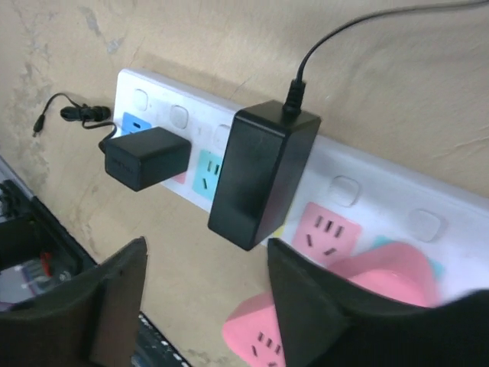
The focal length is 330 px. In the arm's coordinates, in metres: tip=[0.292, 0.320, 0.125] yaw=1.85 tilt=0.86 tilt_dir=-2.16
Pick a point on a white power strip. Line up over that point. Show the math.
White power strip: pixel (390, 206)
Going straight down, the gripper lands at: (242, 229)
Offset right in the image ≈ 0.061 m
Offset up in the image ≈ 0.013 m
Image right, in the arm's axes = (cos(yaw), sin(yaw)) = (cos(1.85), sin(1.85)) = (-0.276, 0.961)
Image up, in the arm's axes = (-sin(yaw), cos(yaw)) = (-0.961, -0.276)
Move = offset right × image right + offset up × image up = 0.061 × (-0.276, 0.961) + 0.013 × (-0.961, -0.276) = (-0.029, 0.055) m
Goal = tip + move = (0.292, 0.320) + (-0.029, 0.055) = (0.263, 0.375) m
Length of the move = √((-0.029)² + 0.055²) = 0.062 m
Lined up before moving (within 0.02 m)? 0.062 ≥ 0.02, so no
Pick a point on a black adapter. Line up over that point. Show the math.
Black adapter: pixel (145, 154)
Going straight down, the gripper lands at: (242, 229)
Offset right in the image ≈ -0.070 m
Offset up in the image ≈ 0.035 m
Image right, in the arm's axes = (cos(yaw), sin(yaw)) = (cos(1.85), sin(1.85)) = (-0.276, 0.961)
Image up, in the arm's axes = (-sin(yaw), cos(yaw)) = (-0.961, -0.276)
Move = offset right × image right + offset up × image up = -0.070 × (-0.276, 0.961) + 0.035 × (-0.961, -0.276) = (-0.014, -0.077) m
Goal = tip + move = (0.292, 0.320) + (-0.014, -0.077) = (0.278, 0.243) m
Length of the move = √((-0.014)² + (-0.077)²) = 0.078 m
Lined up before moving (within 0.02 m)? 0.078 ≥ 0.02, so no
